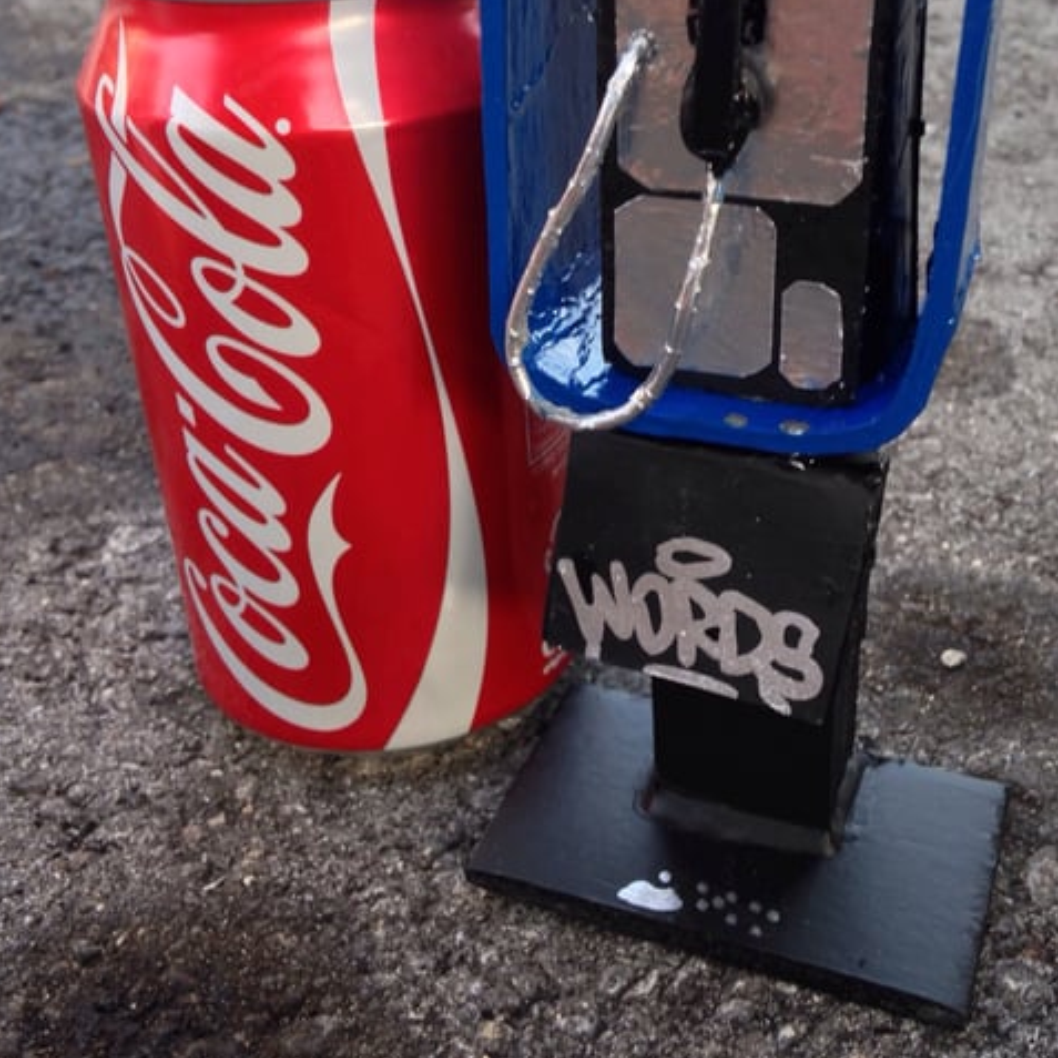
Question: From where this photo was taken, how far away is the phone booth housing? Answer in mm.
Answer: 298 millimeters.

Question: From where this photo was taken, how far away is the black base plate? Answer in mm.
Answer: 341 millimeters.

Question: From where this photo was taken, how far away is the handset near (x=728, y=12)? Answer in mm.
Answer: 269 millimeters.

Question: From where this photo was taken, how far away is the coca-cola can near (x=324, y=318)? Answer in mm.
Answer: 326 millimeters.

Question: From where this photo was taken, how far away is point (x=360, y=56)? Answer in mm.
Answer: 316 millimeters.

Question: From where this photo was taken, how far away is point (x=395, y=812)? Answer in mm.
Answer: 363 millimeters.

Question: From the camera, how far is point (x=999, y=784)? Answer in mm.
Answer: 361 millimeters.

